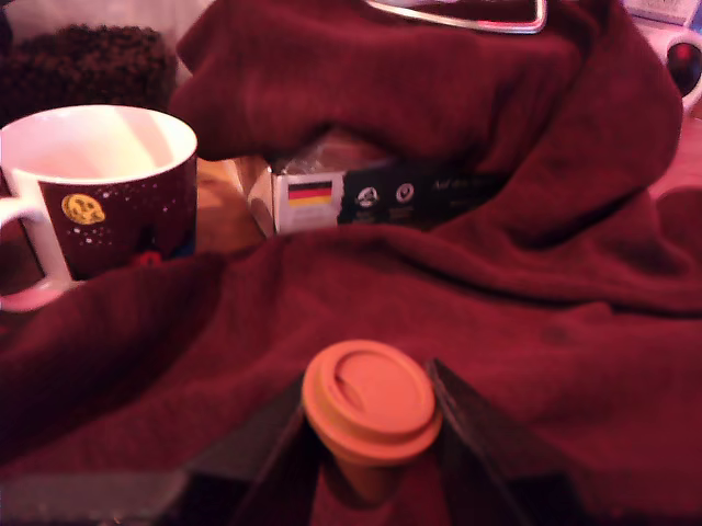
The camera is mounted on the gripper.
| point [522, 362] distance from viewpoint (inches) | 8.6 |
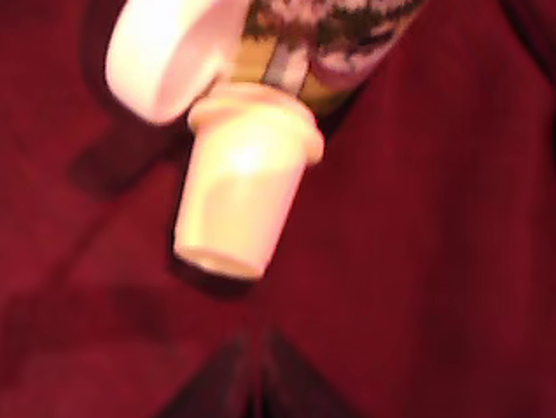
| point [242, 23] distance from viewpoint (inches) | 7.3 |
